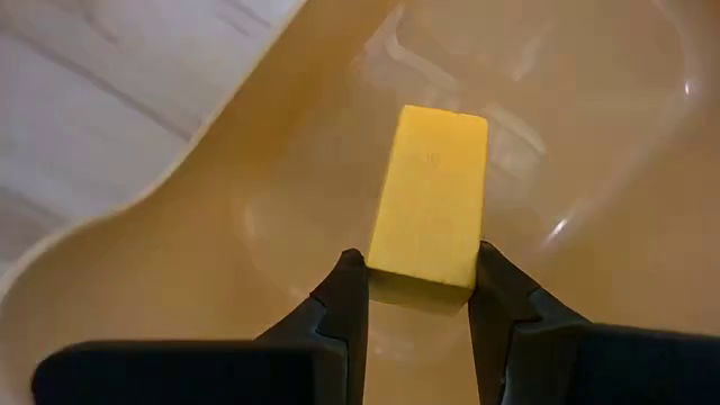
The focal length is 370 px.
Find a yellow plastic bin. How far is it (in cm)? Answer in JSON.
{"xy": [586, 74], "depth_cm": 18.2}
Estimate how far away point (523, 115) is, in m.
0.187
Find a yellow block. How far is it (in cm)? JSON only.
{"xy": [425, 235], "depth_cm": 9.9}
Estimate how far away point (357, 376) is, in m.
0.079
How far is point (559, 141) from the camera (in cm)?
19.0
